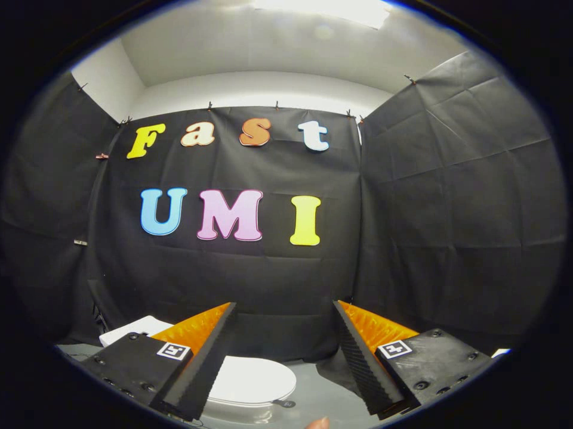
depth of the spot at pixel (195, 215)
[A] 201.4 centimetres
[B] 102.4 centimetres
[B] 102.4 centimetres
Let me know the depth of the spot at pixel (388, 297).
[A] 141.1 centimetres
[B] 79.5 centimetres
[B] 79.5 centimetres
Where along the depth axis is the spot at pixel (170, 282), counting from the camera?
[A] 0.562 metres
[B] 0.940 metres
[B] 0.940 metres
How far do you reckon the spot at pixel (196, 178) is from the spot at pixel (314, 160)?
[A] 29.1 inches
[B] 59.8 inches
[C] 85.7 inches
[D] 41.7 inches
[A] 29.1 inches
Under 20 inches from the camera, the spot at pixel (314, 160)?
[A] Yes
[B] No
[B] No
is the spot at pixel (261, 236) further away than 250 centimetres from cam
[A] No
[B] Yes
[A] No
